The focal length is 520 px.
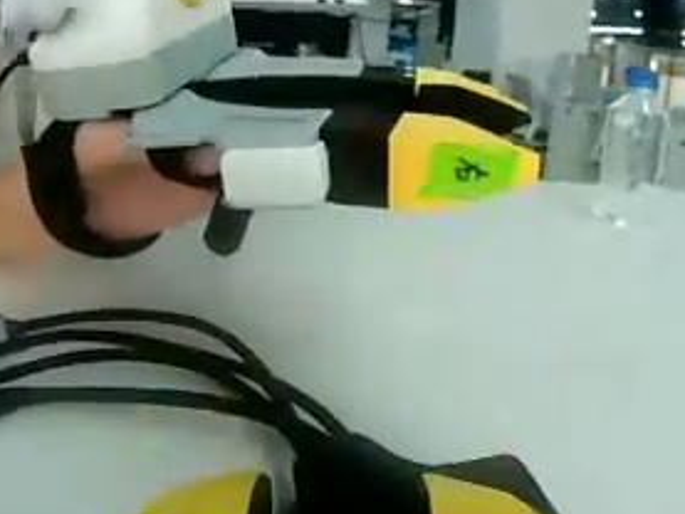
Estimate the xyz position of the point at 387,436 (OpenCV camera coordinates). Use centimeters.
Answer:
(1.4, 5.6, 15.7)

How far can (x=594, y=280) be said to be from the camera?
293 mm

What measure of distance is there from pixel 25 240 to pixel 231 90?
0.121m

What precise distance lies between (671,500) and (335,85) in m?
0.191

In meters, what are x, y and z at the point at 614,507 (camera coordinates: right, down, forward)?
(0.078, 0.074, 0.125)

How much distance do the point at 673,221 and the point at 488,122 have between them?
0.390 meters

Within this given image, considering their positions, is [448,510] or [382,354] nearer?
[448,510]

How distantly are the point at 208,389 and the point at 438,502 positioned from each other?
0.099 metres

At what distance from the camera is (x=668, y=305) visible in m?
0.261

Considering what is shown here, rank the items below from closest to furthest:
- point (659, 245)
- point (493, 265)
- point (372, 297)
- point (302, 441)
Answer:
point (302, 441), point (372, 297), point (493, 265), point (659, 245)

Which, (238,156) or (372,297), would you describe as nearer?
(238,156)

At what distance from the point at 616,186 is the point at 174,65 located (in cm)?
40.2

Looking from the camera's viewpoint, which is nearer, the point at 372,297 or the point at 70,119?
the point at 70,119

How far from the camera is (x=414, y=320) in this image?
23.2 cm

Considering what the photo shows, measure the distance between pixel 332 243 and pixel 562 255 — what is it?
6.08 inches

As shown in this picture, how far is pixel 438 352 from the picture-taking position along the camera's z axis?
20.8cm

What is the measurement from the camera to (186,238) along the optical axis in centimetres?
30.5

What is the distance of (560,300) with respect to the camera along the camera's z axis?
263 millimetres

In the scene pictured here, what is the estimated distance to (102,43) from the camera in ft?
0.495

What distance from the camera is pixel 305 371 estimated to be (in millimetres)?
189

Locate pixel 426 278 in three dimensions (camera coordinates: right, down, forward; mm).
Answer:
(45, 12, 281)

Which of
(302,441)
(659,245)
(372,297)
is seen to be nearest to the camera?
(302,441)

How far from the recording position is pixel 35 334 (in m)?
0.177
